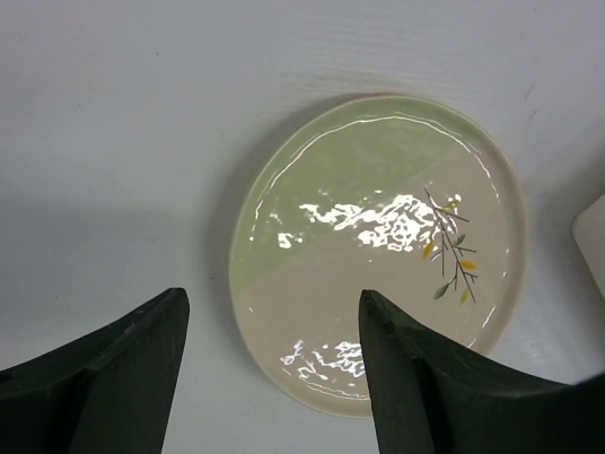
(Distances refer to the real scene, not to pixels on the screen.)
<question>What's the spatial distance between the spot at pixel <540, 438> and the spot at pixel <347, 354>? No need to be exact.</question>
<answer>Looks like 25 cm.</answer>
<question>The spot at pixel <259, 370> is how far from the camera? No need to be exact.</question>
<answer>Around 29 cm.</answer>
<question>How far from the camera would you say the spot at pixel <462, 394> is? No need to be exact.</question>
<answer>It's 6 cm away.</answer>
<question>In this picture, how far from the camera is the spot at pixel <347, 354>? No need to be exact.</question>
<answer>Close to 29 cm.</answer>
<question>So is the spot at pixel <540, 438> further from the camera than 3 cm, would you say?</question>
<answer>Yes</answer>
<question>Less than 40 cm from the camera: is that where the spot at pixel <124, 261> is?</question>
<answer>Yes</answer>
